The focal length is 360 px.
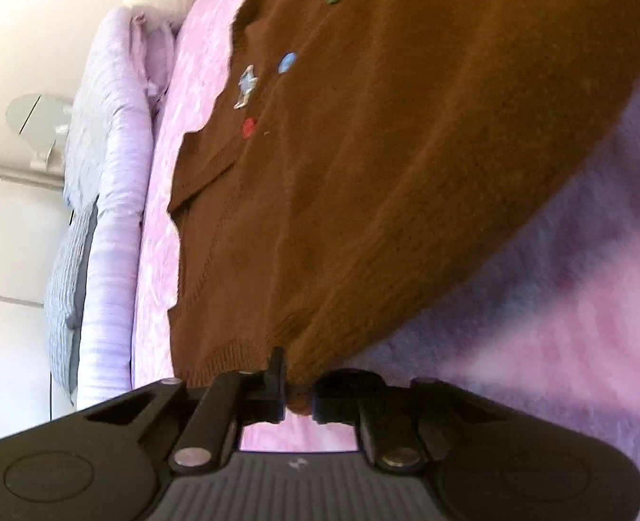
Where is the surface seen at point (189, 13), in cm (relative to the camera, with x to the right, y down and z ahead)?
(-44.6, -88.2, 97.5)

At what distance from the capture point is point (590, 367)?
0.079 metres

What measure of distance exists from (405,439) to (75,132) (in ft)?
4.517

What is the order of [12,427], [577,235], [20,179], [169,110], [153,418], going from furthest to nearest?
[20,179], [12,427], [169,110], [577,235], [153,418]

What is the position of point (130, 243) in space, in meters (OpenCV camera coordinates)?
(-0.383, -0.037, 0.648)

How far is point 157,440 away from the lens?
2.58 inches

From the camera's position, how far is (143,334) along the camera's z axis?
53.9 cm

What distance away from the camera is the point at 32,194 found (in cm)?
157.0

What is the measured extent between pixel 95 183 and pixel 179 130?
561 millimetres

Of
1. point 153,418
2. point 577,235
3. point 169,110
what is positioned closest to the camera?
point 153,418

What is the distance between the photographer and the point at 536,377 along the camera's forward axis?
9.3cm

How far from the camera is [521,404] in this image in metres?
0.095

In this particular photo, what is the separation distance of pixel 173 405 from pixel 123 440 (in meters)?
0.021

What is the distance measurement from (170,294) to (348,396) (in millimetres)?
398

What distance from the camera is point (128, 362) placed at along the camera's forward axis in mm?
577

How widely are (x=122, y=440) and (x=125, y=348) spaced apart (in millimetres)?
625

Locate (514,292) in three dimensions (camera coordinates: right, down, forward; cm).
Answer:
(6.5, 1.0, 10.6)

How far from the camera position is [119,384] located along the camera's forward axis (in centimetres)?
54.0

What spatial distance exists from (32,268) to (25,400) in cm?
72.3

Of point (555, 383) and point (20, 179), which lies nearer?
point (555, 383)

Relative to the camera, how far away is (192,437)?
0.213ft

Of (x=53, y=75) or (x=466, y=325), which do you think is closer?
(x=466, y=325)

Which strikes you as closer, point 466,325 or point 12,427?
point 466,325
